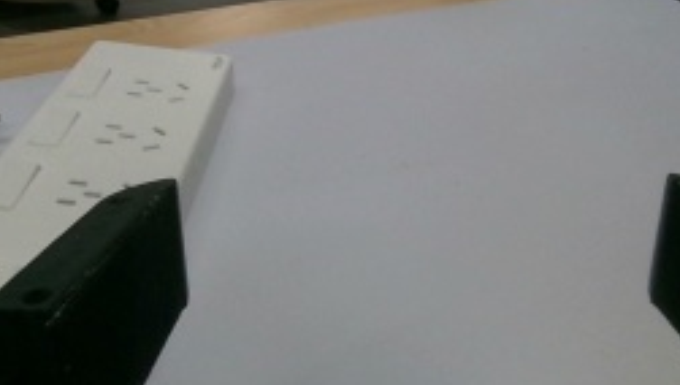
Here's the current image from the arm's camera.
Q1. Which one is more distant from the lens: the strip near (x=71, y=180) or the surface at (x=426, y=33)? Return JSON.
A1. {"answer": "surface at (x=426, y=33)"}

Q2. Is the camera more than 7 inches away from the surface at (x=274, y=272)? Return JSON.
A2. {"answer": true}

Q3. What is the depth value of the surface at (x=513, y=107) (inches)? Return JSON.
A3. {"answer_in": 15.8}

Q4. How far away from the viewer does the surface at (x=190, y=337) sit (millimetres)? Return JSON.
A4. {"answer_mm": 243}

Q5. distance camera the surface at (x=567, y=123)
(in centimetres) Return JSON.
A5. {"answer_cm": 39.2}

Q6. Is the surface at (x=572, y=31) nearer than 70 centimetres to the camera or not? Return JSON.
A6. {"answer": true}

